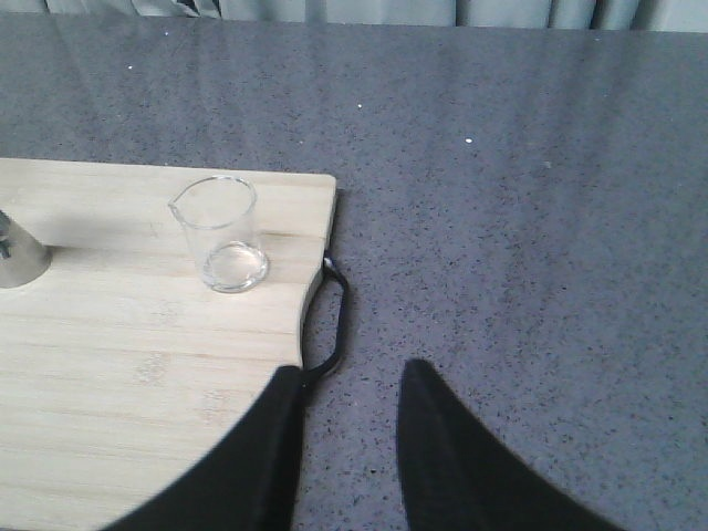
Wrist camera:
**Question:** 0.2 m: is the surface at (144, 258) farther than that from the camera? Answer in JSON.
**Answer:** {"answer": true}

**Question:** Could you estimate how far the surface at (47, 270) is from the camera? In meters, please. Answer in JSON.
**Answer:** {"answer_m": 0.365}

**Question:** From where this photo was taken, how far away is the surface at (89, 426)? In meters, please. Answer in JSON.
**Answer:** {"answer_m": 0.284}

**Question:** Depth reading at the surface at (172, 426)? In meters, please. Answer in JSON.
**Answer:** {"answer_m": 0.284}

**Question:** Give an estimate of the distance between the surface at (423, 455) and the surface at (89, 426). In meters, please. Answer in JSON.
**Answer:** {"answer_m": 0.252}

